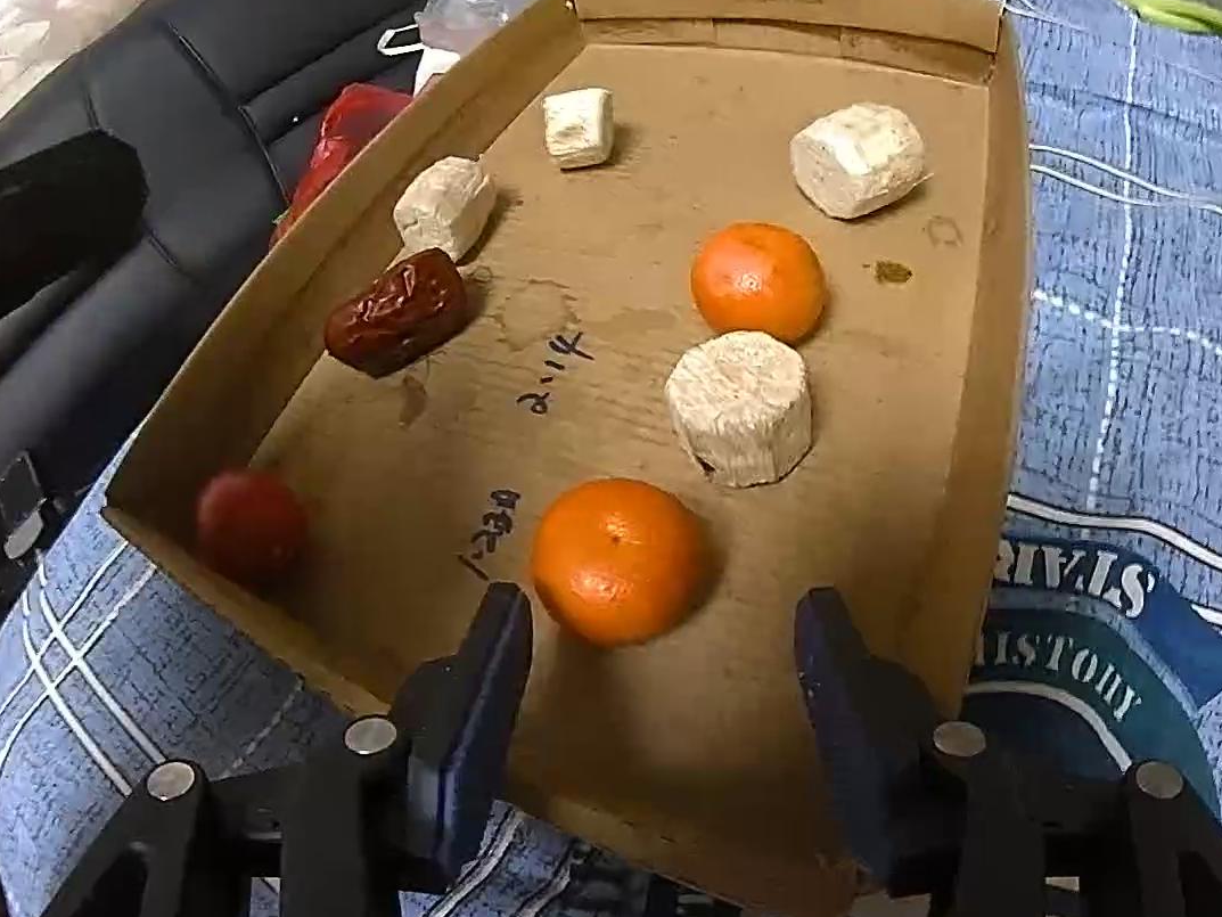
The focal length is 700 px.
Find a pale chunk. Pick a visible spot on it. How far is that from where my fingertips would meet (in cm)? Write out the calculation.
Where the fingertips would meet: at (664, 614), depth ≈ 12.9 cm
Pale chunk: at (736, 393), depth ≈ 14.6 cm
Ahead = object depth - fingertip depth = 14.6 - 12.9 = 1.7 cm
Right of the fingertips ≈ 1.5 cm
Down from the fingertips ≈ -4.2 cm
Total distance = √(ahead² + right² + down²) = √(1.7² + 1.5² + (-4.2)²) = 4.8 cm
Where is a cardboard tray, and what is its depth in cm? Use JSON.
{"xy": [672, 753], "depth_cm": 12.7}
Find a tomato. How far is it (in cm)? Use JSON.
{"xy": [248, 517], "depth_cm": 15.2}
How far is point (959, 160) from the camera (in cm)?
22.0
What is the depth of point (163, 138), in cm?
70.8
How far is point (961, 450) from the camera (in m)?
0.150
